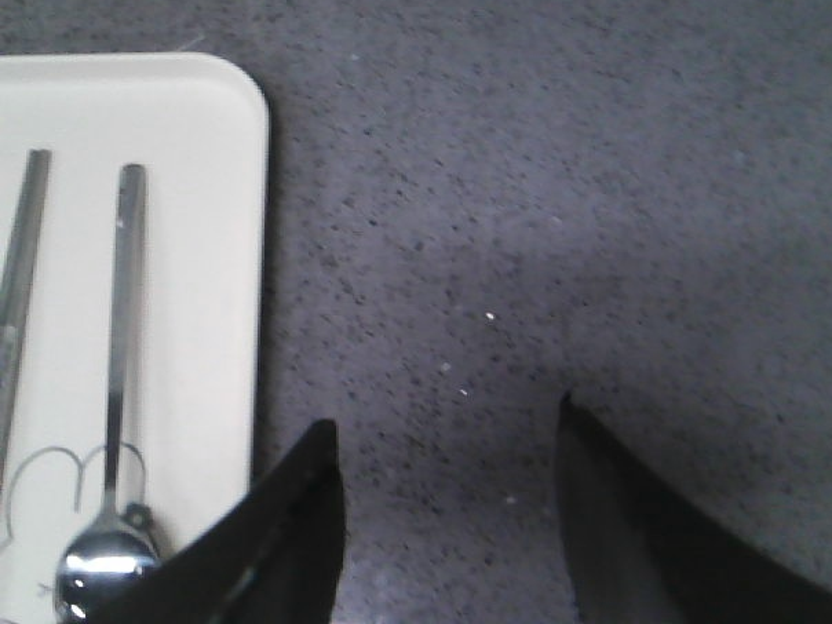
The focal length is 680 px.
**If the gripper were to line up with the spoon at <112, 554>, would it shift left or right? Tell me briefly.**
Going by the photo, left.

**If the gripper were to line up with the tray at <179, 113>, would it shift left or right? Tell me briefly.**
Going by the photo, left.

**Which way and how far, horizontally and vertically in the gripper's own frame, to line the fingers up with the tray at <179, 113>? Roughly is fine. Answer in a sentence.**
It's 11 cm left and 4 cm up in the gripper's frame.

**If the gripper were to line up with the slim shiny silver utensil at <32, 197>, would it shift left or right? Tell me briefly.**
Going by the photo, left.

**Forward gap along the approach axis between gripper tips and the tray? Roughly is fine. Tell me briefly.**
19 cm or so.

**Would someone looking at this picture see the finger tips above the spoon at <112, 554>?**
Yes.

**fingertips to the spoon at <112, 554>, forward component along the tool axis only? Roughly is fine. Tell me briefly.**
8 cm forward.

